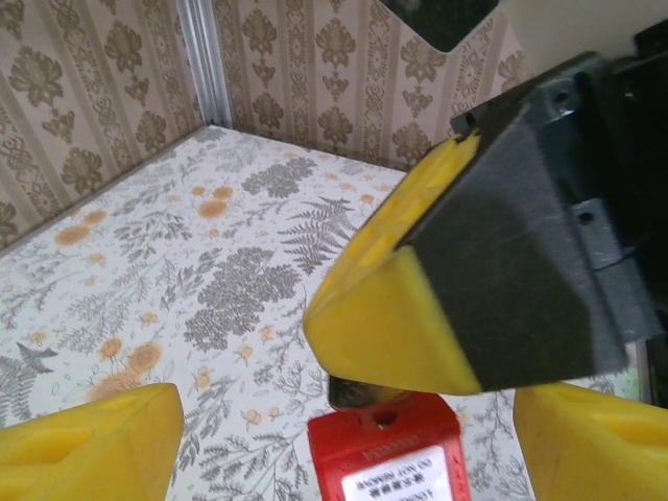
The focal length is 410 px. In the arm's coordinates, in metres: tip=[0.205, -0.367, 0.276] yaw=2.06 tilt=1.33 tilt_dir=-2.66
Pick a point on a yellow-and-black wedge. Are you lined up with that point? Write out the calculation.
Yellow-and-black wedge: pixel (418, 303)
Where the gripper would land if lowered vertically: (344, 440)
Gap right in the picture ≈ 0.014 m
Gap up in the picture ≈ 0.005 m
Picture right, in the arm's axes = (cos(yaw), sin(yaw)) = (cos(2.06), sin(2.06)) = (-0.470, 0.883)
Picture up, in the arm's axes = (-sin(yaw), cos(yaw)) = (-0.883, -0.470)
Move = gap right × picture right + gap up × picture up = 0.014 × (-0.470, 0.883) + 0.005 × (-0.883, -0.470) = (-0.011, 0.010) m
Goal = tip + move = (0.205, -0.367) + (-0.011, 0.010) = (0.194, -0.357) m
Distance to move = √((-0.011)² + 0.010²) = 0.015 m
Lined up (within 0.02 m)? 0.015 < 0.02, so yes
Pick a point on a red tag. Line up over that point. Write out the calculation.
Red tag: pixel (391, 463)
Where the gripper would land if lowered vertically: (344, 440)
Gap right in the picture ≈ 0.012 m
Gap up in the picture ≈ -0.004 m
Picture right, in the arm's axes = (cos(yaw), sin(yaw)) = (cos(2.06), sin(2.06)) = (-0.470, 0.883)
Picture up, in the arm's axes = (-sin(yaw), cos(yaw)) = (-0.883, -0.470)
Move = gap right × picture right + gap up × picture up = 0.012 × (-0.470, 0.883) + (-0.004) × (-0.883, -0.470) = (-0.002, 0.012) m
Goal = tip + move = (0.205, -0.367) + (-0.002, 0.012) = (0.203, -0.355) m
Distance to move = √((-0.002)² + 0.012²) = 0.012 m
Lined up already (within 0.02 m)? 0.012 < 0.02, so yes
